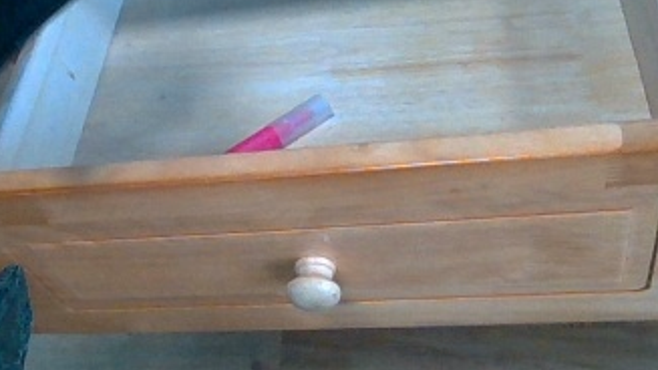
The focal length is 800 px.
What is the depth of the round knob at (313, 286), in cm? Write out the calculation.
Actual span ~ 2.3 cm
Edges: (307, 257), (318, 310)
Apparent span = sqrt((318 - 307)**2 + (310 - 257)**2) = 54 px
Depth = focal length * actual span / apparent span = 800 * 2.3 / 54 = 34.1 cm
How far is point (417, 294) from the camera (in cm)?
37.5
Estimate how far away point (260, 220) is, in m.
0.337
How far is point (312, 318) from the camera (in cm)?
40.8
